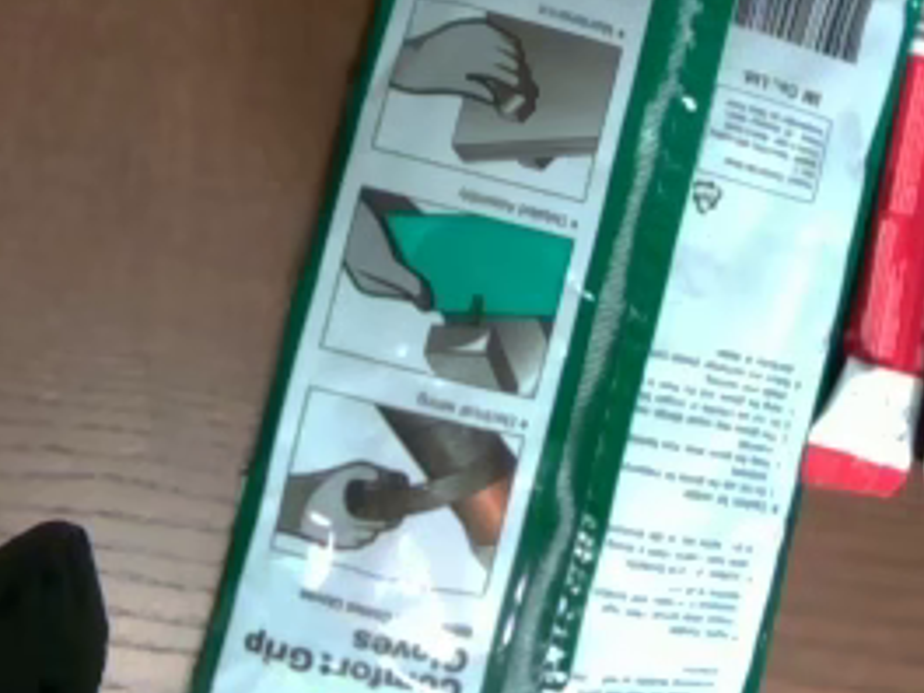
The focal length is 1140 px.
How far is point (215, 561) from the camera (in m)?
0.266
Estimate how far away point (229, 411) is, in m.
0.268
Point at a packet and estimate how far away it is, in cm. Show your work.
Pixel: (477, 663)
Endpoints: (314, 249), (818, 384)
Size in the image = √((818 - 314)² + (384 - 249)²) = 522 px
True size ≈ 13.0 cm
Depth = focal length × true size / size in the image = 1140 × 13.0 / 522 = 28.4 cm
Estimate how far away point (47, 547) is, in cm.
8.7
